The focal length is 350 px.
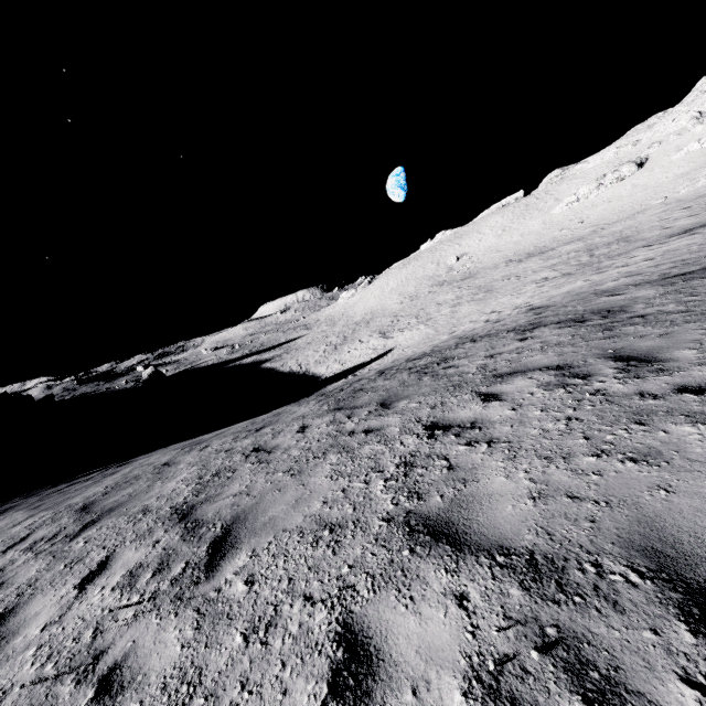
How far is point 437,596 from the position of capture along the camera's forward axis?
91.3 inches

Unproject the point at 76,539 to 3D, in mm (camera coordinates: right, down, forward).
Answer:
(-4526, 3062, 5781)

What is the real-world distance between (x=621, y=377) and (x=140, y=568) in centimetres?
629

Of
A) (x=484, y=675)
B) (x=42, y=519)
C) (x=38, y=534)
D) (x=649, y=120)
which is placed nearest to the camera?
(x=484, y=675)

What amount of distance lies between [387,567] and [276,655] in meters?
0.93

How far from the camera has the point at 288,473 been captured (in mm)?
5414

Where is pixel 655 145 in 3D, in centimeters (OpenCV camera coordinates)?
(4608, -3164, 5372)

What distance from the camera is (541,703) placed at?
161cm

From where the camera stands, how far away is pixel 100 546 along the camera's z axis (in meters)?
5.18

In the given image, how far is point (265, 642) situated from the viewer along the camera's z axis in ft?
8.13

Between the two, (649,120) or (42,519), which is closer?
(42,519)

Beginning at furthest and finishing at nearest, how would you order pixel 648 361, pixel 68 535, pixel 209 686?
pixel 68 535 > pixel 648 361 > pixel 209 686

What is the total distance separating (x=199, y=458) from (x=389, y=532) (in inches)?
282

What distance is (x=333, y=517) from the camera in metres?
3.69

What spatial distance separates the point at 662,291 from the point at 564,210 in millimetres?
61835

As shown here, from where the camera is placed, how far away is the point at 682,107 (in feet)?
182

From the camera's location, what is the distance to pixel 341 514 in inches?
146

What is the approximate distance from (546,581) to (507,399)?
3.17 meters

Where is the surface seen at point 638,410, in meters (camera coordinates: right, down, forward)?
(2.93, 0.59, 3.62)

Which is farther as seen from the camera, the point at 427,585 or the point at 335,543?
the point at 335,543

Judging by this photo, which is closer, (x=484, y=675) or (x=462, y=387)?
(x=484, y=675)

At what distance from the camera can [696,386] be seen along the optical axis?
3.67m

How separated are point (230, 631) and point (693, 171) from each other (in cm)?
6221
